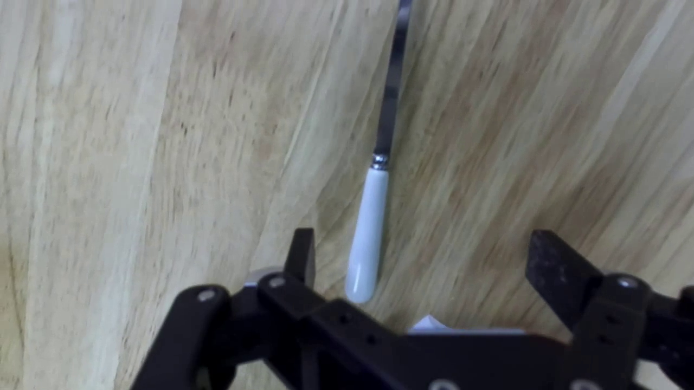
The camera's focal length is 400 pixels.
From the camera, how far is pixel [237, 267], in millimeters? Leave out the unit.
182
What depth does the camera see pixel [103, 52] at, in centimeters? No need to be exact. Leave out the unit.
15
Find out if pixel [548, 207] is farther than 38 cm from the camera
No.
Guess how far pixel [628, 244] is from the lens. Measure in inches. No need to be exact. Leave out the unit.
6
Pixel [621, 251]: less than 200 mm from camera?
Yes.
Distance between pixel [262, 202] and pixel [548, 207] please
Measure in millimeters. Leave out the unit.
117
